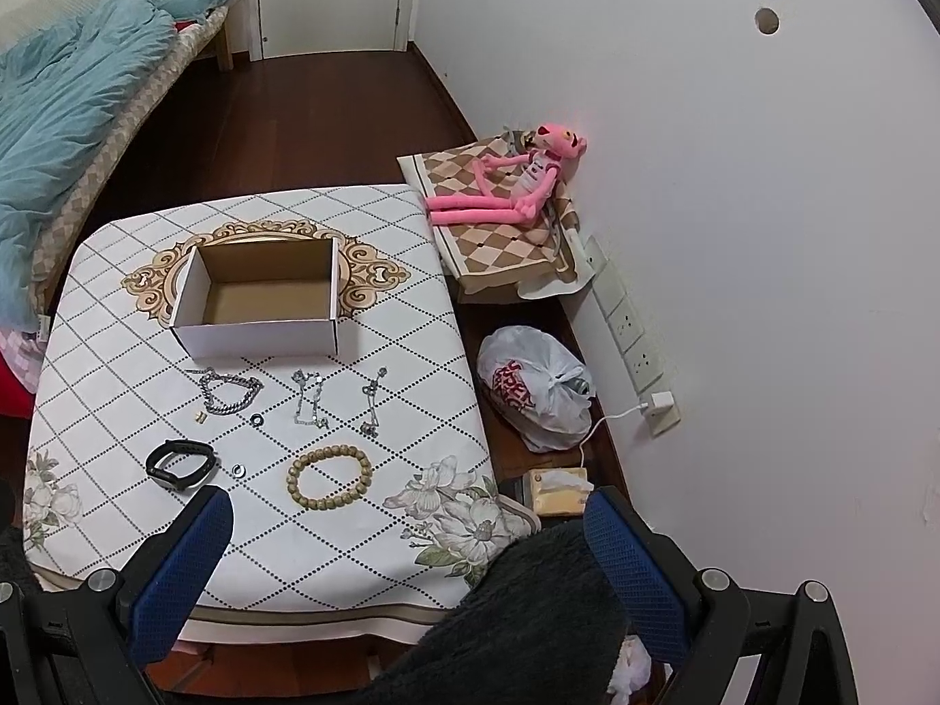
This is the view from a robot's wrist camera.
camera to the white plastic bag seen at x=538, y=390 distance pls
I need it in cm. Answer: 78.6 centimeters
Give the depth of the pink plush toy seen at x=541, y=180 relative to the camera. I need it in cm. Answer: 83.9 centimeters
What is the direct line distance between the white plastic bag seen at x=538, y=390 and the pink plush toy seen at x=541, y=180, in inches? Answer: 18.5 inches
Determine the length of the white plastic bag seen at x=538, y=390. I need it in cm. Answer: 31.8 centimeters
